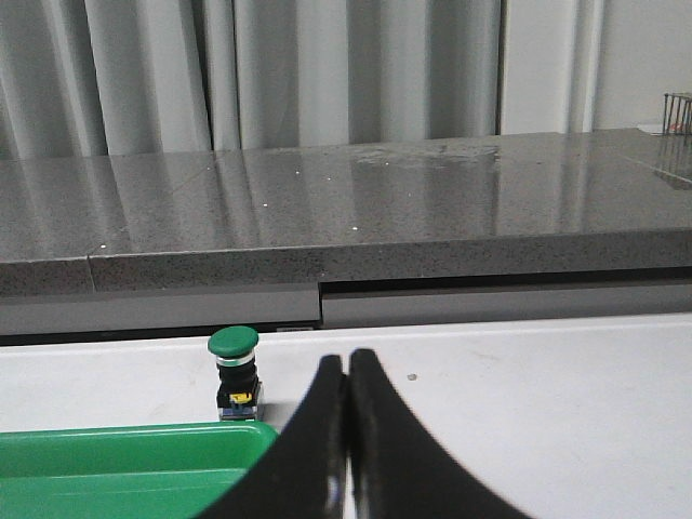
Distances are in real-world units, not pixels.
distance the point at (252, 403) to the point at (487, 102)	884 mm
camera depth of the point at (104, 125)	1115 mm
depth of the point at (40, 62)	1073 mm
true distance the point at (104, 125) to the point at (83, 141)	52 mm
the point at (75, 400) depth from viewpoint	474 mm
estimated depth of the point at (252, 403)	408 mm
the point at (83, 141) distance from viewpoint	1110 mm
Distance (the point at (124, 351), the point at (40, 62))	804 mm
